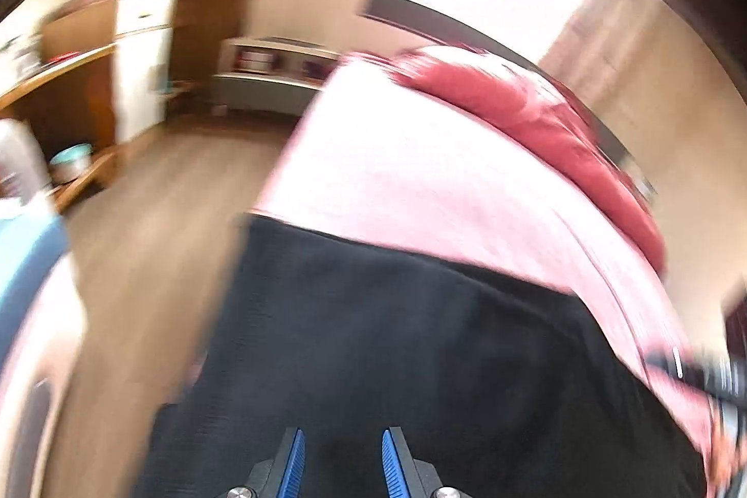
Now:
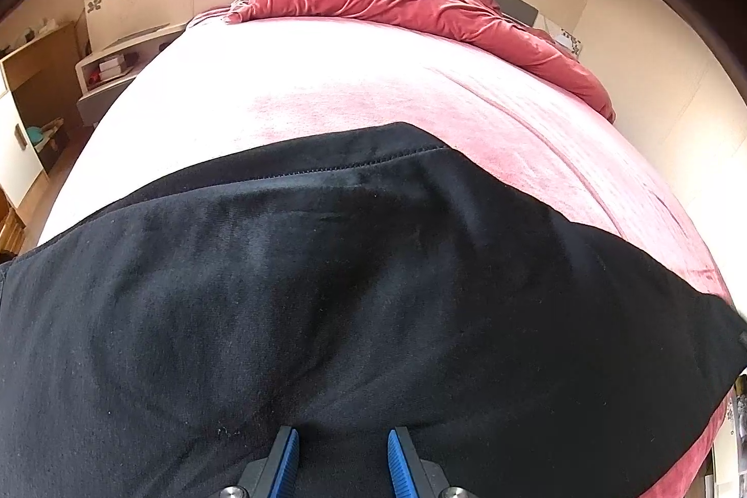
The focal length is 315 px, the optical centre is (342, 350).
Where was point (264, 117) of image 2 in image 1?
[515, 241]
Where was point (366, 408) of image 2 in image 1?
[593, 466]
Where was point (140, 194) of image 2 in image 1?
[486, 275]
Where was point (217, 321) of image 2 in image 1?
[553, 403]
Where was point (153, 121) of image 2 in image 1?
[421, 179]
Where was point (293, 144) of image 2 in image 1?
[564, 296]
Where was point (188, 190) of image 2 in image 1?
[522, 298]
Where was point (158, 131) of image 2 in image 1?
[437, 198]
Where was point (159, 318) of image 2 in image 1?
[529, 389]
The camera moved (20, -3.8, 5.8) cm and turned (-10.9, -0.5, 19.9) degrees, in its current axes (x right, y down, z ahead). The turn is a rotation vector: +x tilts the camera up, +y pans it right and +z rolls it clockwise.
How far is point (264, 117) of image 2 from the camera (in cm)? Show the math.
Match in image 1: (515, 241)
Lens distortion: too large to triangulate
Estimated depth ≈ 20.6 cm
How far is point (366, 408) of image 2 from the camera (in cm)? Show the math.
Match in image 1: (593, 466)
Lens distortion: too large to triangulate
Estimated depth ≈ 12.2 cm
